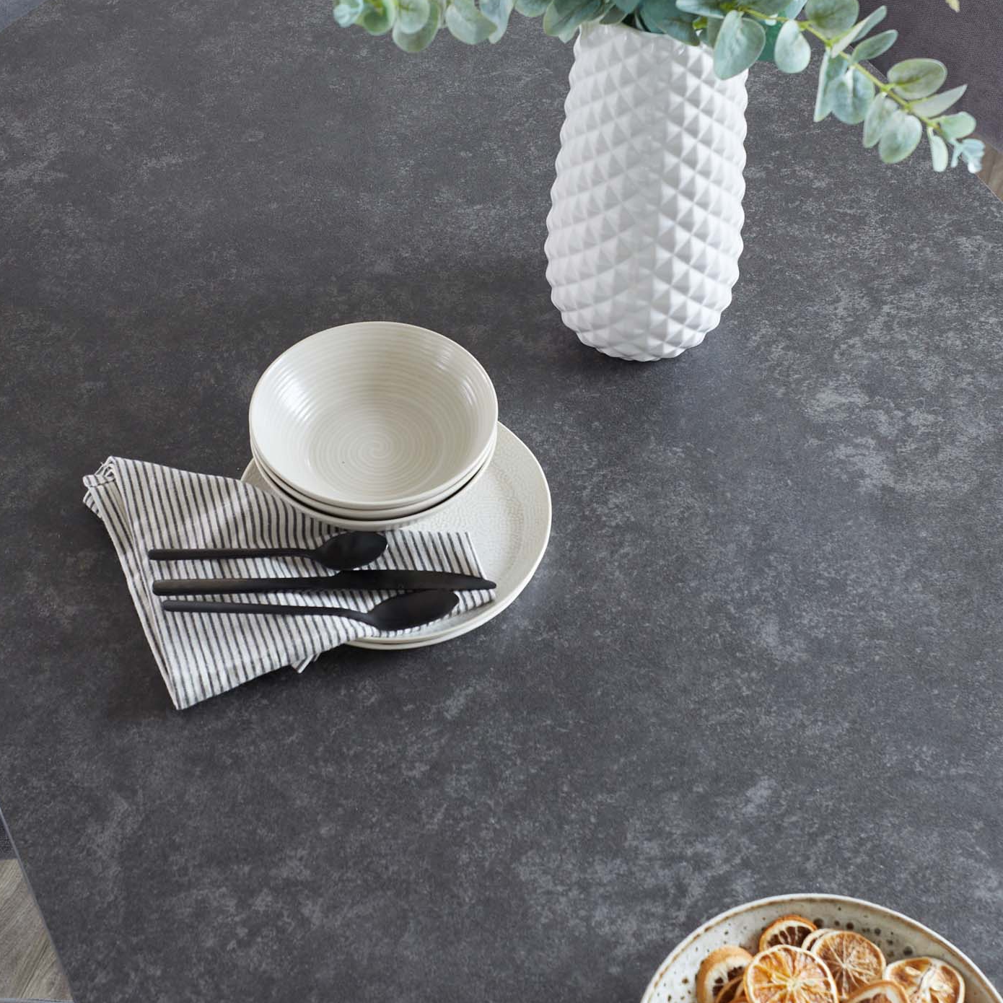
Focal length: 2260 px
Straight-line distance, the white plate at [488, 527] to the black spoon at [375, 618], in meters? Roughly 0.11 metres.
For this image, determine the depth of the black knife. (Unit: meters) The camera is 1.45 metres from the black knife.
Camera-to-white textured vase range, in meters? Looks like 1.48 metres.
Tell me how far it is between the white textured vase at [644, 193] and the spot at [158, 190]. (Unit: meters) About 0.43 metres apart.
